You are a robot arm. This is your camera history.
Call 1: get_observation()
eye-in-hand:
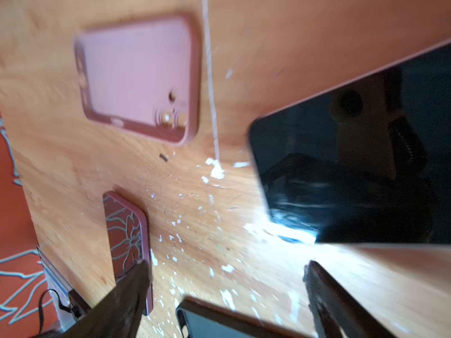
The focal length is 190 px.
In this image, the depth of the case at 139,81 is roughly 15.6 cm.
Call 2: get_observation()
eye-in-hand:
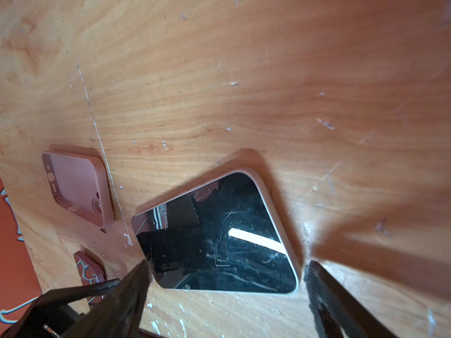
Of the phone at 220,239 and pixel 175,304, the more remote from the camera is pixel 175,304.
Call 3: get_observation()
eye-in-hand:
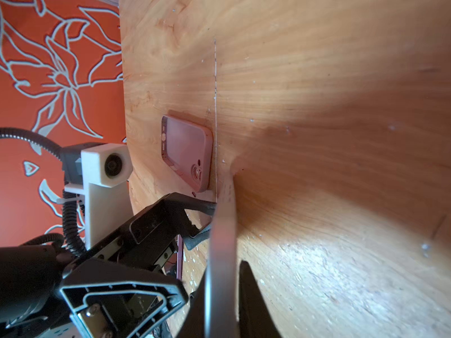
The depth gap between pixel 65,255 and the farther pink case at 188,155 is 7.1 cm.
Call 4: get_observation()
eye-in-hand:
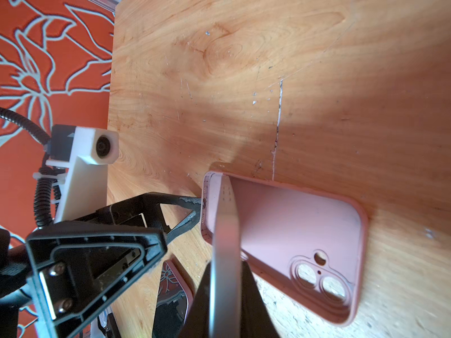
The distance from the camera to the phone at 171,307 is 26.7 cm.
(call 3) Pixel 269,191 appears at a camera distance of 15.3 cm.
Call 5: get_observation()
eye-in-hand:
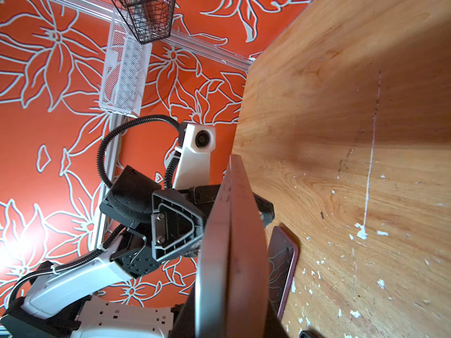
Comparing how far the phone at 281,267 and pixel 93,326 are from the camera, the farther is pixel 93,326.
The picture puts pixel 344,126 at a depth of 24.9 cm.
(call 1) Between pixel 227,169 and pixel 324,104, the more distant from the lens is pixel 227,169.
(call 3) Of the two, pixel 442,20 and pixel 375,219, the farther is pixel 375,219.
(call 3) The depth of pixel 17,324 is 17.4 cm.
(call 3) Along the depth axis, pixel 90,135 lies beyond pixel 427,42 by 56.0 cm.
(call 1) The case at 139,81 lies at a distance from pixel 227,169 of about 10.3 cm.
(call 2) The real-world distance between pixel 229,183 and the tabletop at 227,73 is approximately 5.8 cm.
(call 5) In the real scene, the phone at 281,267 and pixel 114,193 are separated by 27.4 cm, point to point.
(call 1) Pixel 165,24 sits 12.9 cm from the camera.
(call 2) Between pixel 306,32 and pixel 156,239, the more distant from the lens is pixel 156,239.
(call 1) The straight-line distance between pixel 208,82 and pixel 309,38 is 6.2 cm.
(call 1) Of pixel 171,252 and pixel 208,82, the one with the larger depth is pixel 171,252.
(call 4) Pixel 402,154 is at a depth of 10.1 cm.
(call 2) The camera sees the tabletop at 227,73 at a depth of 10.3 cm.
